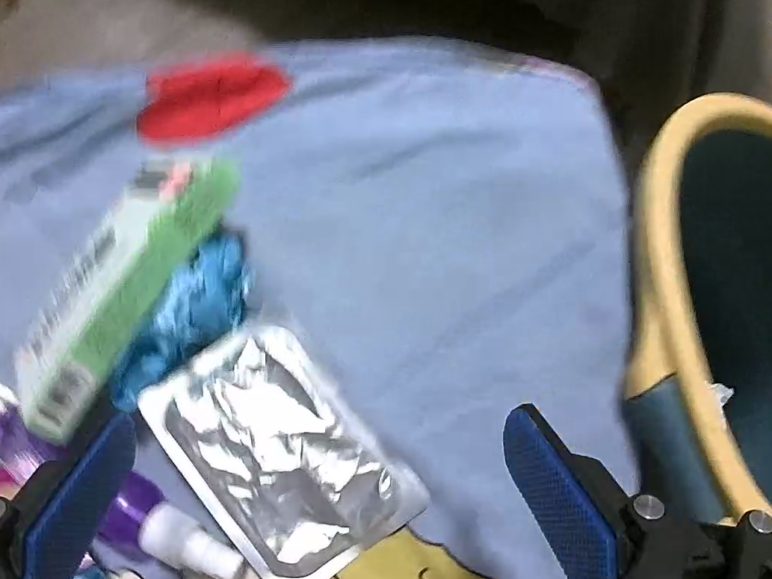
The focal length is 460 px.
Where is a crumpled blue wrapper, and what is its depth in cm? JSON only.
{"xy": [195, 307], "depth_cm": 16.3}
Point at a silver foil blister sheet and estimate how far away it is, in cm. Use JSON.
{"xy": [285, 449], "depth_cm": 15.1}
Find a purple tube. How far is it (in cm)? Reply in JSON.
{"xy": [154, 520], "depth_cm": 14.4}
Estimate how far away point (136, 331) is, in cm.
15.9
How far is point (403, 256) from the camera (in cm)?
19.1
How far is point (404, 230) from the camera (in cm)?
19.5
